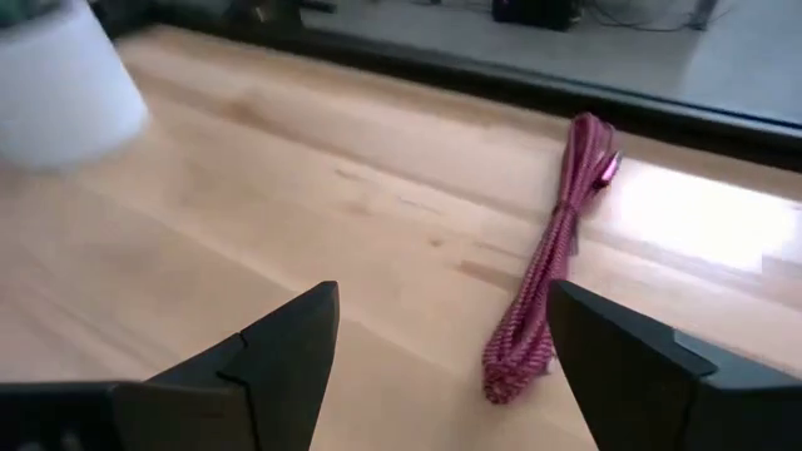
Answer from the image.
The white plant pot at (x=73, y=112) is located ten inches from the end effector's fingertips.
